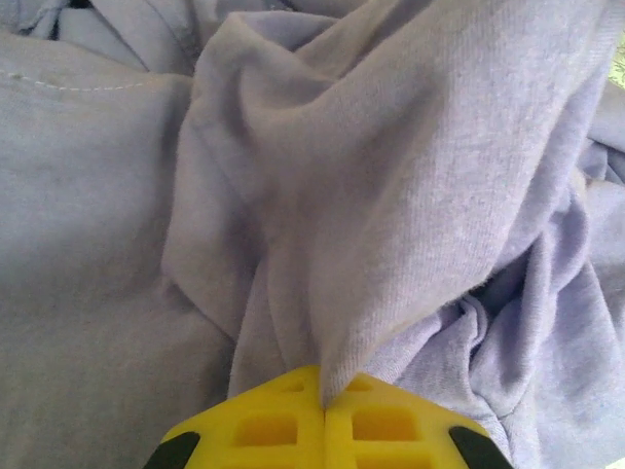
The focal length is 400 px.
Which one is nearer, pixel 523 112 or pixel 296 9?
pixel 523 112

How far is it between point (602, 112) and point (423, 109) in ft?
0.55

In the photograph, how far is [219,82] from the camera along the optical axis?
0.380ft

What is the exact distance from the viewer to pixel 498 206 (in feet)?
0.23

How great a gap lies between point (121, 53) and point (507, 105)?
0.13 metres

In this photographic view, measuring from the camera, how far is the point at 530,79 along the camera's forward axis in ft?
0.21

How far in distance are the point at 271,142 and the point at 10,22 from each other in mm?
116

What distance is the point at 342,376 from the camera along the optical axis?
7.2cm

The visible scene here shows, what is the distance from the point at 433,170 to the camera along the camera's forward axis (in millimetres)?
67

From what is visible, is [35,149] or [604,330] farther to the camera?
[604,330]

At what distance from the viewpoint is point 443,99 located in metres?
0.07

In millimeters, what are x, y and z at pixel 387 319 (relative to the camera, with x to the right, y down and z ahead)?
(13, 15, 72)

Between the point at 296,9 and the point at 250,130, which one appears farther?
the point at 296,9

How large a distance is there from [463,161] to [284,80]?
5.9 cm

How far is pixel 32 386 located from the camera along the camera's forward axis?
106 mm

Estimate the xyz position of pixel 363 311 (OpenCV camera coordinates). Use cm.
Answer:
(0.9, 1.4, 7.2)

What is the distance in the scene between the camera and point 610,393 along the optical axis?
14.2 centimetres

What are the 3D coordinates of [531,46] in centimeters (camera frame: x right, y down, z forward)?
(3.4, -2.9, 6.2)

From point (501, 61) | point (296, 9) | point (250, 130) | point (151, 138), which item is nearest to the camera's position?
point (501, 61)

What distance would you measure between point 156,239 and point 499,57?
0.353 feet

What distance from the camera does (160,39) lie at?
0.469 ft

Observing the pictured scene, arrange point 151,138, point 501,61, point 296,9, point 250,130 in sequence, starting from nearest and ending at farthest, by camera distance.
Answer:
point 501,61 → point 250,130 → point 151,138 → point 296,9

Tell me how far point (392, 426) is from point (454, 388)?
0.05 metres
